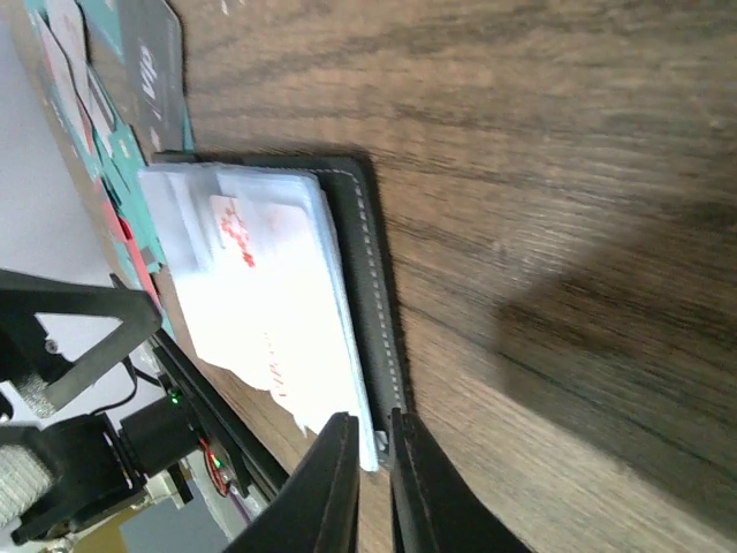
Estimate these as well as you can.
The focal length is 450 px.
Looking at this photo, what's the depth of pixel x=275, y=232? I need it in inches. About 4.8 in
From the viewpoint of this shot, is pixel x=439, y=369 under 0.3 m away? Yes
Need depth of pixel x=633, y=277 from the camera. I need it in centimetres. About 6.5 cm
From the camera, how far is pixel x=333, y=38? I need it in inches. About 3.7 in
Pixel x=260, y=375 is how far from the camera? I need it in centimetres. About 17.8 cm
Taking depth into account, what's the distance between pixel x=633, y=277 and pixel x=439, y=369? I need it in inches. About 2.2 in
